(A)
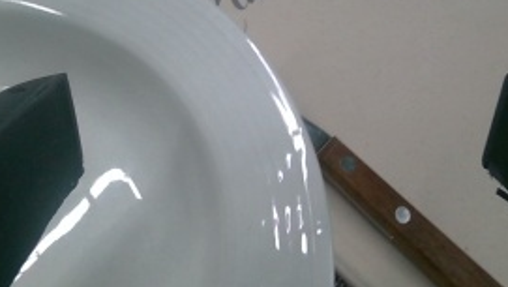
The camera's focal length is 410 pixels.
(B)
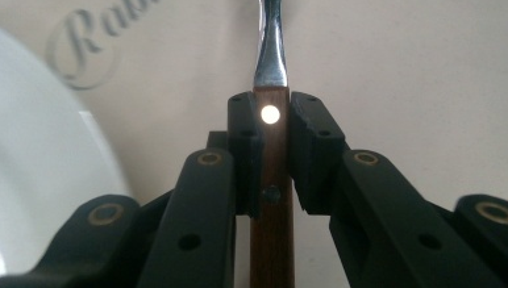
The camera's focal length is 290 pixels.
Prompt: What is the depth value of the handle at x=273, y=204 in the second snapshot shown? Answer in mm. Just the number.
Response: 98

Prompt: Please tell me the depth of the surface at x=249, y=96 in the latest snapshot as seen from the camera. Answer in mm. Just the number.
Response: 103

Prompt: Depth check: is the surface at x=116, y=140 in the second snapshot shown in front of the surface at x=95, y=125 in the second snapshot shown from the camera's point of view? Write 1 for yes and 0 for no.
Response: 0

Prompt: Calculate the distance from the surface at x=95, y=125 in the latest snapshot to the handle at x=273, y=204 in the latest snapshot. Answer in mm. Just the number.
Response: 66

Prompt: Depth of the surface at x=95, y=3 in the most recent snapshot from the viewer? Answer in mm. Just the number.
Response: 130

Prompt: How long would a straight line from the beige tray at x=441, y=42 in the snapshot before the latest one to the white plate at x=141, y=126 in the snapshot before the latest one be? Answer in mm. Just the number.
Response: 144

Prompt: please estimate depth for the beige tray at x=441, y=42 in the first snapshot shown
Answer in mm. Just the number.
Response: 191

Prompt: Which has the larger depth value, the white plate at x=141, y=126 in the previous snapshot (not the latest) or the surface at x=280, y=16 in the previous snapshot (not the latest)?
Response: surface at x=280, y=16 in the previous snapshot (not the latest)

